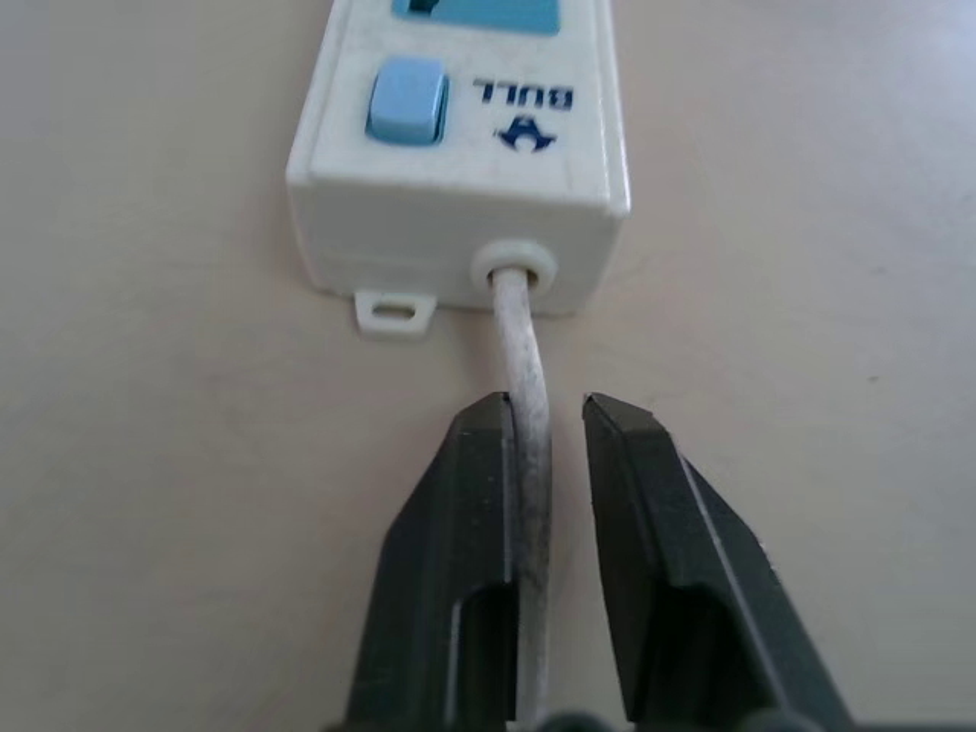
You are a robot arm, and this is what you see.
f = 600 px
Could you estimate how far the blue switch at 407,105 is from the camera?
4 inches

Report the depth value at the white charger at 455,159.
4 inches

